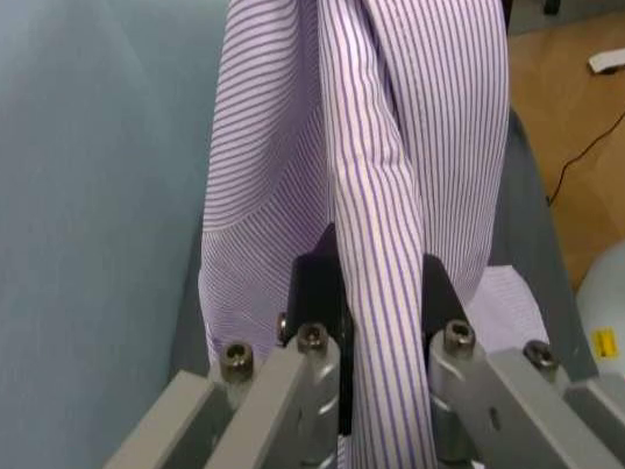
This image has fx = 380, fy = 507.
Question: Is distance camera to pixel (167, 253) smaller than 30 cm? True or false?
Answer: False

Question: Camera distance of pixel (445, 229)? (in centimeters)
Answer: 15.6 cm

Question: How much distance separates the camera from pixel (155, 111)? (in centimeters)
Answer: 63.7 cm

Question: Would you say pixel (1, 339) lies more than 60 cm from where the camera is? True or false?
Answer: False

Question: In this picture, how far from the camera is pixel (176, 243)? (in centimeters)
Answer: 68.4 cm

